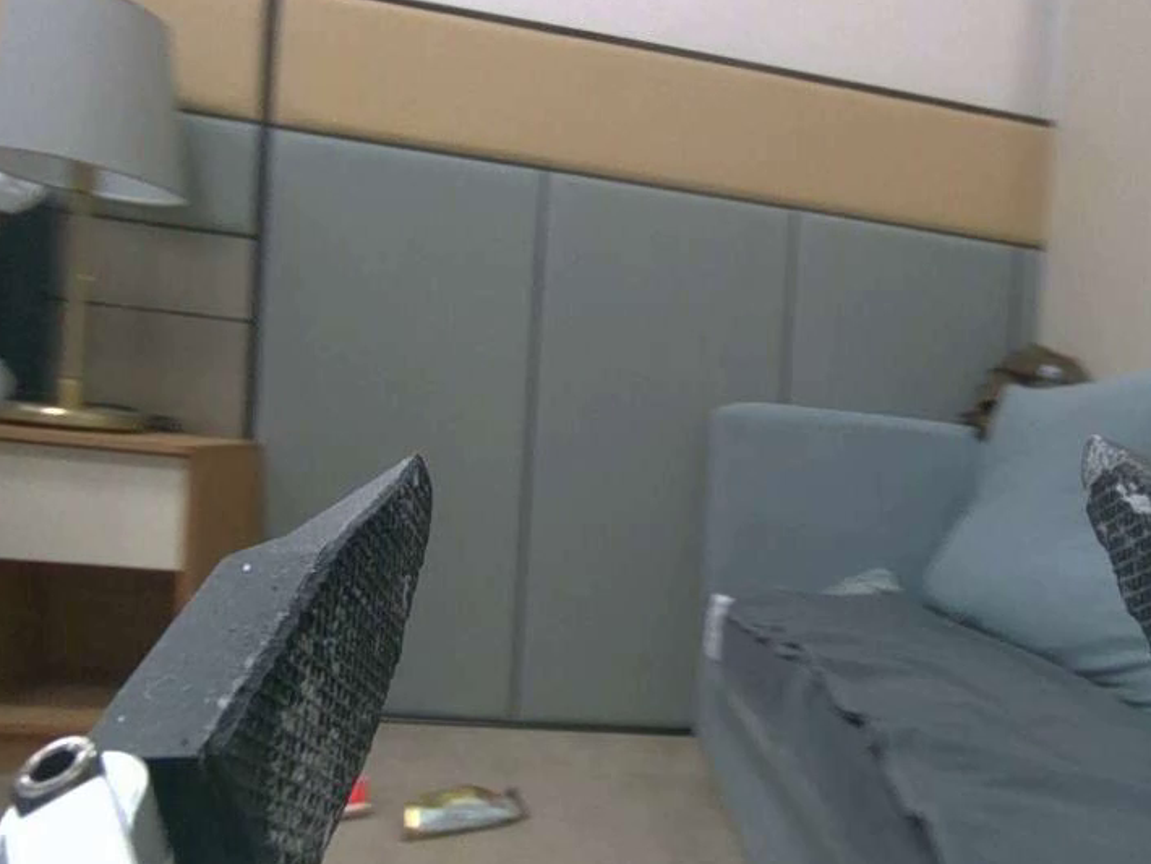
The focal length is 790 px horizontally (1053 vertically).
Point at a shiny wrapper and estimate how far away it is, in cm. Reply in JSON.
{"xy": [464, 811], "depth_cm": 128.9}
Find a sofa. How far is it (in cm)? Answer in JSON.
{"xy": [950, 717], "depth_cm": 83.4}
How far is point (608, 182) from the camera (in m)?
1.688
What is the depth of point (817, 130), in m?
1.764
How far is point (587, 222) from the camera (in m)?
1.677
